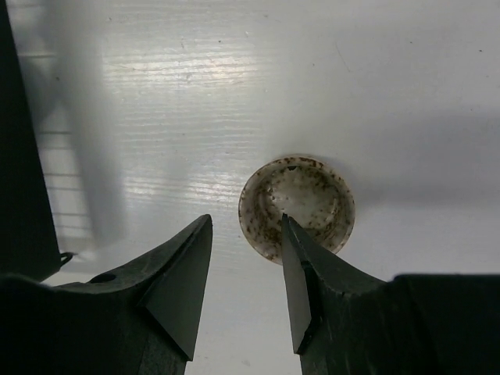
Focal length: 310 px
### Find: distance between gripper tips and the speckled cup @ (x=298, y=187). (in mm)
80

